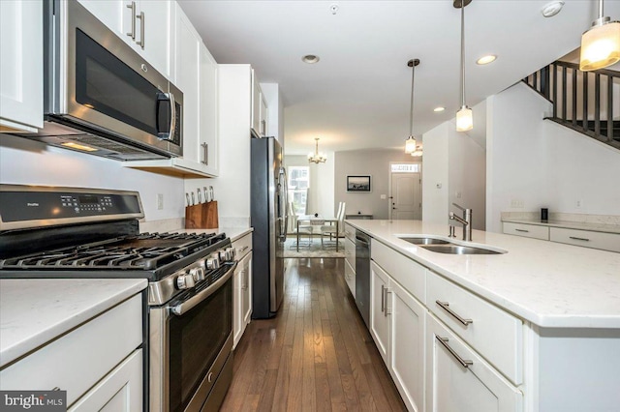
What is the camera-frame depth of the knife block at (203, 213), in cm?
235.9
